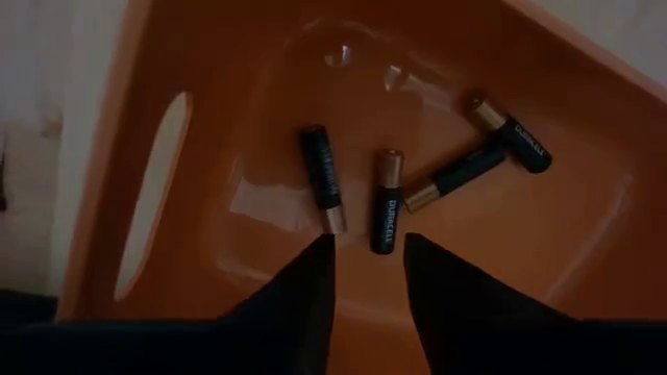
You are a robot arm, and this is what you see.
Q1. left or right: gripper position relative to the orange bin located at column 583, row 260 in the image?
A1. left

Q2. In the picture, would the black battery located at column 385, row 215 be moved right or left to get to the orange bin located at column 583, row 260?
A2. right

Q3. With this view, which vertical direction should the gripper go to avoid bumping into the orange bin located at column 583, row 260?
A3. up

